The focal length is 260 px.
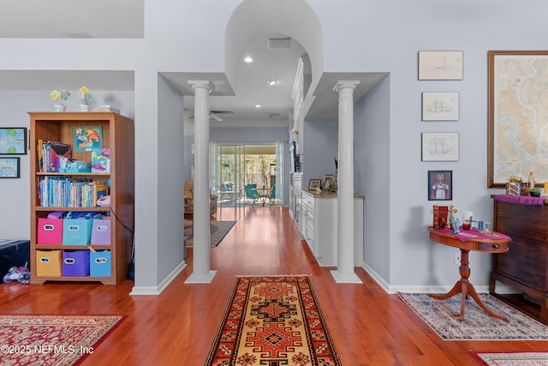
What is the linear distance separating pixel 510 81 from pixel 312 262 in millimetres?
2964

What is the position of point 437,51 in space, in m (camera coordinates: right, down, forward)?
(1.67, -1.34, 2.66)

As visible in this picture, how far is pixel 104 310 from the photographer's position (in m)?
2.33

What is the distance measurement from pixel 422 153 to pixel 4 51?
430 cm

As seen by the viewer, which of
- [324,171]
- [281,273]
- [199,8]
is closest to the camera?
[199,8]

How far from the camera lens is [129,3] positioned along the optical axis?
305 centimetres

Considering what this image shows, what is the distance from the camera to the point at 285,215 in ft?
24.6

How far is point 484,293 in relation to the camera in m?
2.66

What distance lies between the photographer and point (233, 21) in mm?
2754

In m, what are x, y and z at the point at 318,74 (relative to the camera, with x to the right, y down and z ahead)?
(0.50, -1.21, 2.92)

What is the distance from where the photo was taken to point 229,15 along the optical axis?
8.73 ft

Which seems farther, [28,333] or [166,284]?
[166,284]

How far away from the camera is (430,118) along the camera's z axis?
8.72 ft

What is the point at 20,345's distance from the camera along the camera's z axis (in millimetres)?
1847

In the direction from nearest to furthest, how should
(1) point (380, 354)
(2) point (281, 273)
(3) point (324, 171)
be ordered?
(1) point (380, 354) < (2) point (281, 273) < (3) point (324, 171)

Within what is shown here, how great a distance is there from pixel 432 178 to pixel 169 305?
9.34 ft

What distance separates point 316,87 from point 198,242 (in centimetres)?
229

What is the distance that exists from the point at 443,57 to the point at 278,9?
1.78m

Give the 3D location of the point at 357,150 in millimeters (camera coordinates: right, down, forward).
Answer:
(1182, -461, 3709)

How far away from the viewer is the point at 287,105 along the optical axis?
7762 mm

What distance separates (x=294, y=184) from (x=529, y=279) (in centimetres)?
471

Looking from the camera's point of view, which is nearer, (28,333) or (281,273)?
(28,333)
